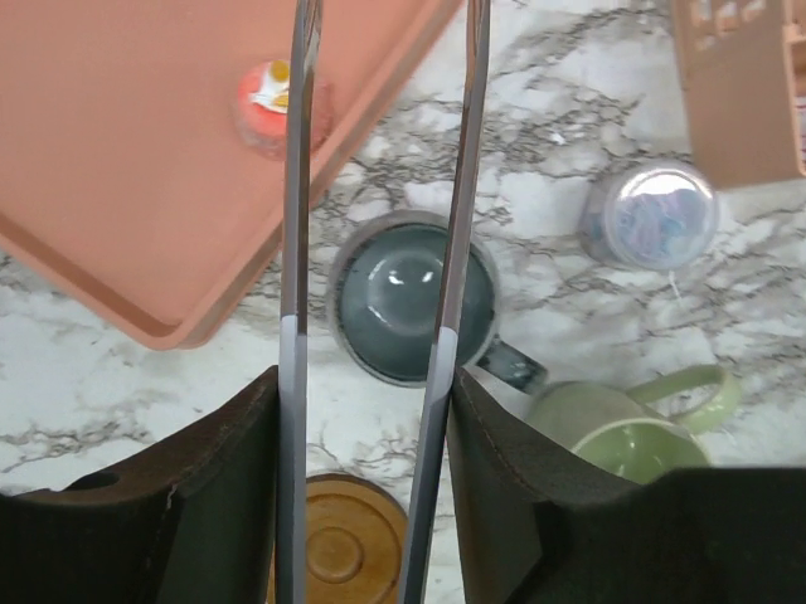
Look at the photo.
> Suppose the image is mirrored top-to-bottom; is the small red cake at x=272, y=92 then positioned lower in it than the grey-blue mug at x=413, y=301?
yes
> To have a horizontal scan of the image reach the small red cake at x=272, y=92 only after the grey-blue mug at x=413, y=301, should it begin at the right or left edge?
right
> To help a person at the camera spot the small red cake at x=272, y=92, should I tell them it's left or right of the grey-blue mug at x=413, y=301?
left
